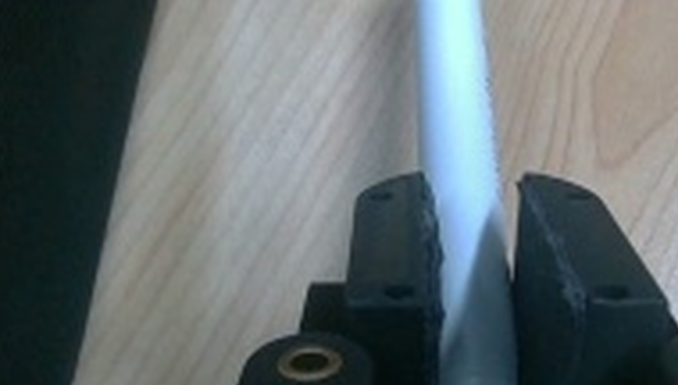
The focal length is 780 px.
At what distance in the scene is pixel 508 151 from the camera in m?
0.169

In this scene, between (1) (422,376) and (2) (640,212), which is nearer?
(1) (422,376)

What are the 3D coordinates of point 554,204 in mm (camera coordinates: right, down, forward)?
(27, 2, 94)

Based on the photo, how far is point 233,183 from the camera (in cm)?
17.0

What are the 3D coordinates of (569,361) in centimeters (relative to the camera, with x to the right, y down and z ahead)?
(2.3, 1.7, 7.6)

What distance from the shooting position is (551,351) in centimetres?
8.2

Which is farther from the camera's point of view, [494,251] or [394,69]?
[394,69]

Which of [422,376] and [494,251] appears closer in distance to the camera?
[422,376]

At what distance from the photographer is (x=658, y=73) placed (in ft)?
0.579

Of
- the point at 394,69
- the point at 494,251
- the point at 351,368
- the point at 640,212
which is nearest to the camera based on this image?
the point at 351,368

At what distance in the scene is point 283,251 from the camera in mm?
161

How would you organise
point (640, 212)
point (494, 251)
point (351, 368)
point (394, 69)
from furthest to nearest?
point (394, 69) > point (640, 212) > point (494, 251) > point (351, 368)

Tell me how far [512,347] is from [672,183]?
0.279 ft

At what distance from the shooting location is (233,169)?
0.565 ft

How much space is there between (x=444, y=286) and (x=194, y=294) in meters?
0.071

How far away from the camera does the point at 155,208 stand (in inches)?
6.63

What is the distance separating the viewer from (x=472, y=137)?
123mm

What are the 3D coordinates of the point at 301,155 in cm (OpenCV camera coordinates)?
(-0.8, -0.8, 17.3)

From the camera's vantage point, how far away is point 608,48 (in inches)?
7.12

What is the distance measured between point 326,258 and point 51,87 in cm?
6.1

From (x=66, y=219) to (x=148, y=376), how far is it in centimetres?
3.3

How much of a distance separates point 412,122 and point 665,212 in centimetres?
5.8
